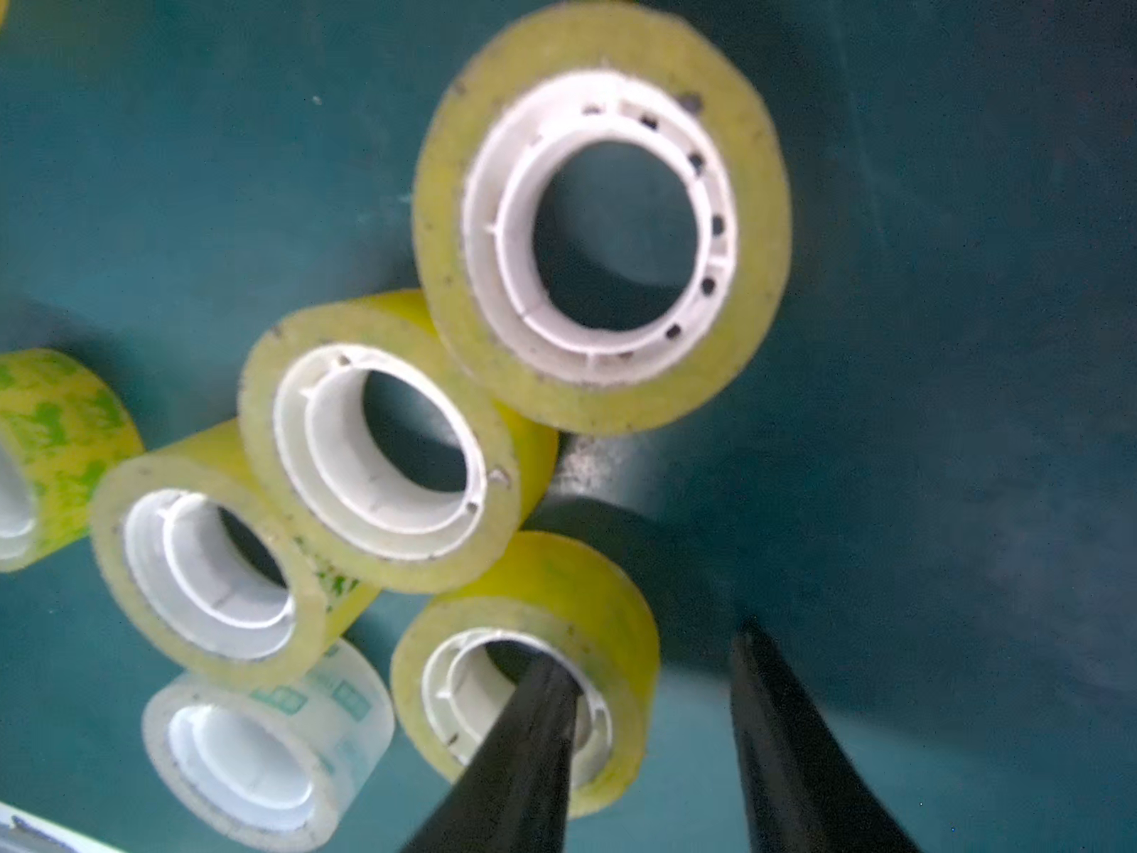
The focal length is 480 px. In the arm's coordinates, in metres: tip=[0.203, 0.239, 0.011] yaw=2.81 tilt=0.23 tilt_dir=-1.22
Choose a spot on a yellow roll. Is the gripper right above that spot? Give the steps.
Yellow roll: at (575, 584)
Going straight down, the gripper lands at: (643, 686)
Error right in the picture ≈ -0.012 m
Error up in the picture ≈ 0.025 m
Picture right, in the arm's axes = (cos(yaw), sin(yaw)) = (cos(2.81), sin(2.81)) = (-0.946, 0.326)
Picture up, in the arm's axes = (-sin(yaw), cos(yaw)) = (-0.326, -0.946)
Move = error right × picture right + error up × picture up = -0.012 × (-0.946, 0.326) + 0.025 × (-0.326, -0.946) = (0.003, -0.028) m
Target = tip + move = (0.203, 0.239) + (0.003, -0.028) = (0.206, 0.211) m
Distance to move = √(0.003² + (-0.028)²) = 0.028 m
Lined up (within 0.02 m)? 0.028 ≥ 0.02, so no
